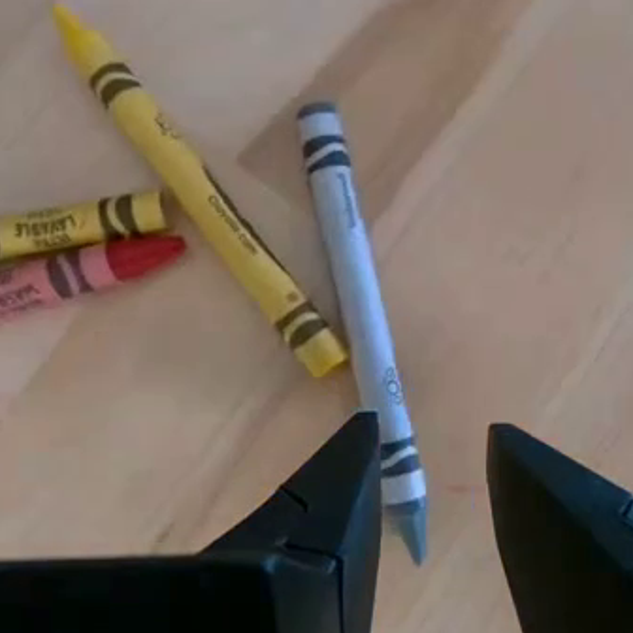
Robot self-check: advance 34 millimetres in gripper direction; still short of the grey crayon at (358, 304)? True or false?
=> false
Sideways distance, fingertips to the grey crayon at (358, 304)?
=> 1.7 centimetres to the left
